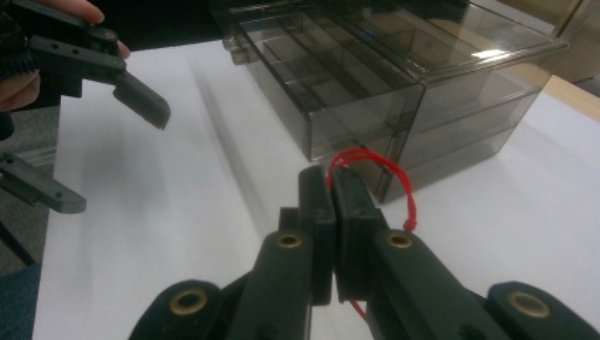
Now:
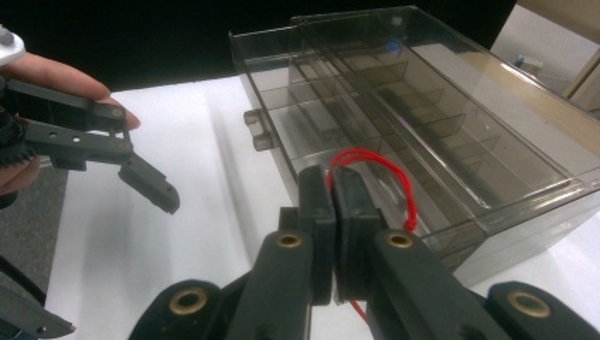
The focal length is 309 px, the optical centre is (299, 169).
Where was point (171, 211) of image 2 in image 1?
[162, 126]
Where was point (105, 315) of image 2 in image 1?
[105, 222]
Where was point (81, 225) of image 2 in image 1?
[76, 159]
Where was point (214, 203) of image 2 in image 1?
[200, 136]
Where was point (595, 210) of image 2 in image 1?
[523, 102]
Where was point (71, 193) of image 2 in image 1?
[64, 135]
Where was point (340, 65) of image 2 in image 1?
[305, 0]
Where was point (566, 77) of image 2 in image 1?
hidden
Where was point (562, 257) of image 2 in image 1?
[507, 160]
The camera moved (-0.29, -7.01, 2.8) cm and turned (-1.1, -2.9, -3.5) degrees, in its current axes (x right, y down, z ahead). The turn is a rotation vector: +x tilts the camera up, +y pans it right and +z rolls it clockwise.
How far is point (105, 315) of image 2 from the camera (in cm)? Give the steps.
Same point in image 1: (105, 222)
Lens distortion: small
Without the rotation = (105, 222) rotated by (1.1, 2.9, 3.5) degrees = (124, 203)
Disparity in y = 203 - 315 = -112 px
Pixels from centre = 203 - 169 = 34 px
Depth = (focal length * move down - pixels from centre * move ahead) / disparity = (309 * (-7.01) - 34 * 2.8) / (-112) = (-2166.09 - 95.2) / (-112) = -2261.29 / (-112) = 20.2 cm
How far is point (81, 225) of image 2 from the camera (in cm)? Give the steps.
Same point in image 1: (76, 159)
Lens distortion: small
Without the rotation = (76, 159) rotated by (1.1, 2.9, 3.5) degrees = (100, 141)
Disparity in y = 141 - 225 = -84 px
Pixels from centre = 141 - 169 = -28 px
Depth = (focal length * move down - pixels from centre * move ahead) / disparity = (309 * (-7.01) - (-28) * 2.8) / (-84) = (-2166.09 - (-78.4)) / (-84) = -2087.69 / (-84) = 24.9 cm
